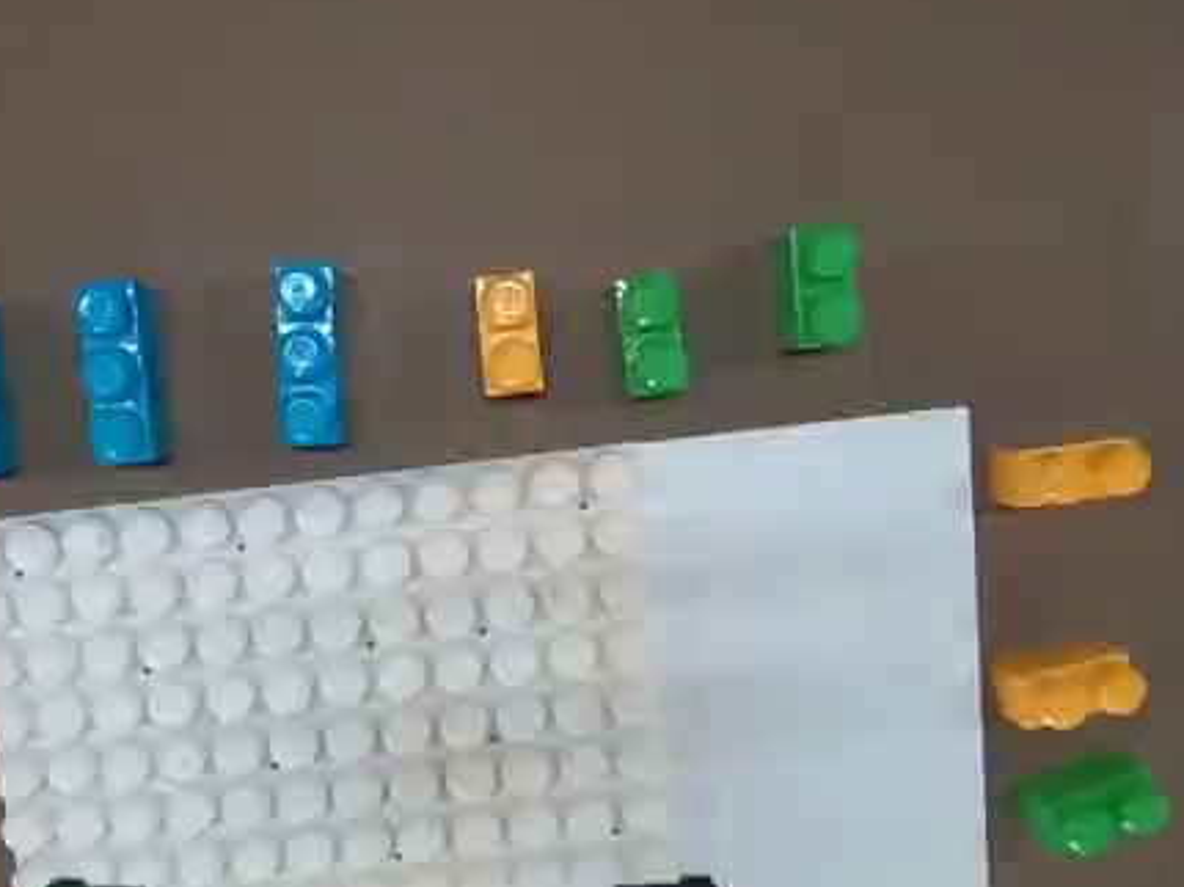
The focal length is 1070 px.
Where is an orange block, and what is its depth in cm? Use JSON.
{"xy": [508, 334], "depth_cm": 54.7}
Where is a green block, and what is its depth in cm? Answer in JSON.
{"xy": [1089, 805], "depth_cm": 58.9}
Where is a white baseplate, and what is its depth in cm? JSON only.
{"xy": [805, 662], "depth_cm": 60.4}
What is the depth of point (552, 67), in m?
0.572
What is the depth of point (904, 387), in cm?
59.6
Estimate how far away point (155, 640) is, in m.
0.582
